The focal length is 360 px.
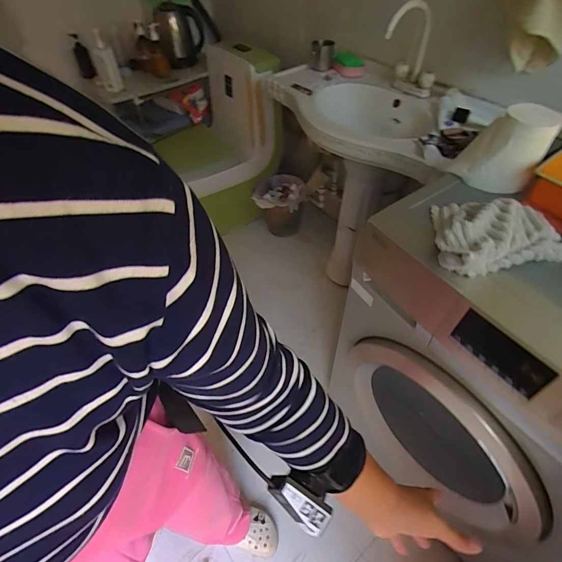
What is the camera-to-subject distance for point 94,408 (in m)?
0.20

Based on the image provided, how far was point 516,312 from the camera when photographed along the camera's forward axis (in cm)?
51.4

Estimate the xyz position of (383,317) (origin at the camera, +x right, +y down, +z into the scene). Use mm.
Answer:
(205, 73, 714)

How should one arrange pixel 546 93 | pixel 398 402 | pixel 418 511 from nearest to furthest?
pixel 418 511 → pixel 398 402 → pixel 546 93

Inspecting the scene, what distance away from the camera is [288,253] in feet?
5.80

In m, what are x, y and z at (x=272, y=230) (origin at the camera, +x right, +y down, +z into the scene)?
(-0.043, -0.259, 1.820)

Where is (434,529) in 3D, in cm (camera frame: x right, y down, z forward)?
(18.5, 29.8, 42.8)

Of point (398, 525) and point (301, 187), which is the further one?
point (301, 187)

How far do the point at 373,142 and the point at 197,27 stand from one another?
1.22 metres

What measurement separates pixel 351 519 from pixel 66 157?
1.24 metres

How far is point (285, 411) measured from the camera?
0.34 m

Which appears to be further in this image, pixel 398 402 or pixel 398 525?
pixel 398 402

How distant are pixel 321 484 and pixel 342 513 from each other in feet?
2.81

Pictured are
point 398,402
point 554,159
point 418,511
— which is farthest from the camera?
point 398,402

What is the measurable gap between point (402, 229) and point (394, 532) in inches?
17.93

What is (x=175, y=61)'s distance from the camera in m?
1.66

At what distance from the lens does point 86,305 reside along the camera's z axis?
160mm

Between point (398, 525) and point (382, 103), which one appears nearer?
point (398, 525)

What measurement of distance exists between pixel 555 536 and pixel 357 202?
1053 mm

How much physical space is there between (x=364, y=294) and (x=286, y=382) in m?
0.44

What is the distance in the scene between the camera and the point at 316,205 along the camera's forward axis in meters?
1.85

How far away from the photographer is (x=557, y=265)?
561mm

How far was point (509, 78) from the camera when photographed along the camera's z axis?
0.99 meters
